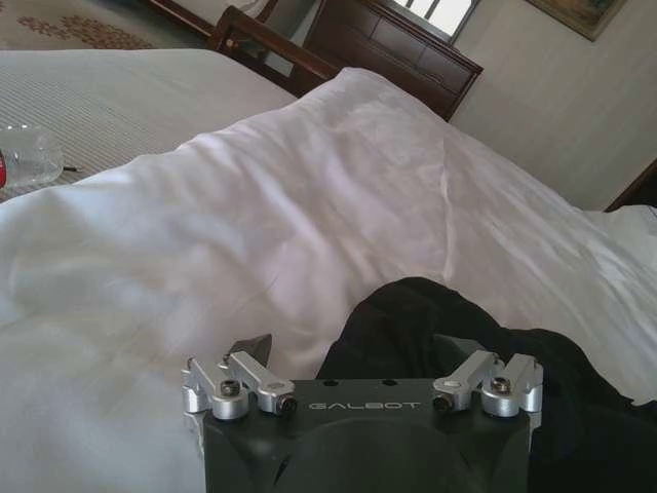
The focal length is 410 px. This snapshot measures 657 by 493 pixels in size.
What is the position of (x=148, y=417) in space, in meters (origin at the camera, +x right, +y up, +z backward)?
(-0.069, -0.064, -0.154)

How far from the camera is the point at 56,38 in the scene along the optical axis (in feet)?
6.35

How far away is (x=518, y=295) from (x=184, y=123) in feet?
2.23

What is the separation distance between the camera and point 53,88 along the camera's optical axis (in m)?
0.67

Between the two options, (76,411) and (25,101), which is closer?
(76,411)

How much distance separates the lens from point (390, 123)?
87.8 centimetres

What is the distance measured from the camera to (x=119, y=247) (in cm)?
22.3

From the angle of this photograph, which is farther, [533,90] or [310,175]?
[533,90]

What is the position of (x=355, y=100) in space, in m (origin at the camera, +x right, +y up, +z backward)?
(0.063, 0.363, -0.970)

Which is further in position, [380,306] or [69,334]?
[380,306]

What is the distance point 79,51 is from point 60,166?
1.803 ft

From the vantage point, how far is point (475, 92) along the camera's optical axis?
3.09 meters

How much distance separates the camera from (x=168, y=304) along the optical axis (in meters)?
0.20

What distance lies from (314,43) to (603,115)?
2190 millimetres

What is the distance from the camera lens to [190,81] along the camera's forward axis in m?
1.01

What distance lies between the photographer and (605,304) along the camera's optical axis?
1.919ft

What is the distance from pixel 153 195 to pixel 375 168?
343 millimetres
